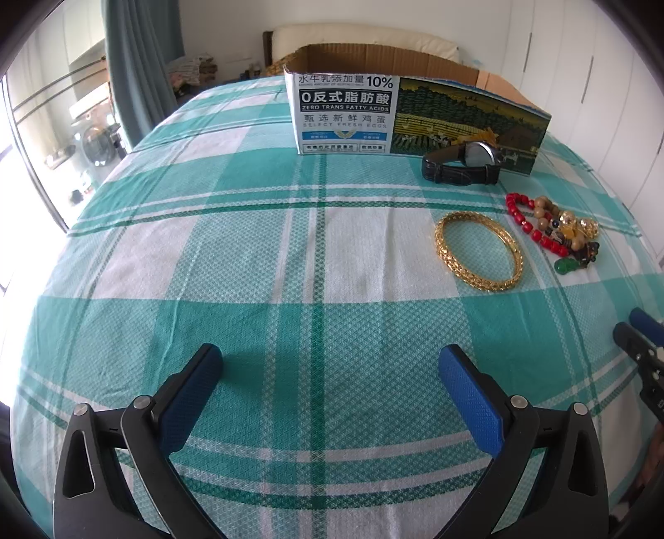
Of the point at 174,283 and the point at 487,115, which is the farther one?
the point at 487,115

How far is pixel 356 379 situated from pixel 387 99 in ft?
0.681

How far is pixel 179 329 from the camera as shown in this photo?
0.118 meters

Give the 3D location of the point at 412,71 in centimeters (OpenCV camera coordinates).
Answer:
(12.7, -31.2, 28.5)

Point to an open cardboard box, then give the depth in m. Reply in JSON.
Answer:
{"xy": [415, 116], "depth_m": 0.186}

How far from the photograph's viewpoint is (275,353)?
113 mm

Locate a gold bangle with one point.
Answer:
(478,250)

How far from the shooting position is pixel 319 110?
0.185 meters

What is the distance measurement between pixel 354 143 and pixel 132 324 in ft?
0.743

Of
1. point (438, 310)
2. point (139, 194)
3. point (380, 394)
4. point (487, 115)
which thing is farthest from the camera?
point (139, 194)

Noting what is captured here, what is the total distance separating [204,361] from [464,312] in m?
0.129

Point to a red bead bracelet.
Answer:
(528, 227)

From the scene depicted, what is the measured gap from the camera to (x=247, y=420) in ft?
0.308

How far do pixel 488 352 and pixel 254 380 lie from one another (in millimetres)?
116

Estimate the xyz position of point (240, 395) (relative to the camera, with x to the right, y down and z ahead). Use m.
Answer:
(-0.040, 0.054, 0.100)

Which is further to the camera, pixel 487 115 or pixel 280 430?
pixel 487 115

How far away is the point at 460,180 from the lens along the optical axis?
0.590ft

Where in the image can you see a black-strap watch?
[462, 163]

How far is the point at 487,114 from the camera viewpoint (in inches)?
6.75

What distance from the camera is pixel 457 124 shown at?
7.38 inches

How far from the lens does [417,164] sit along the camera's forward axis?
213 millimetres
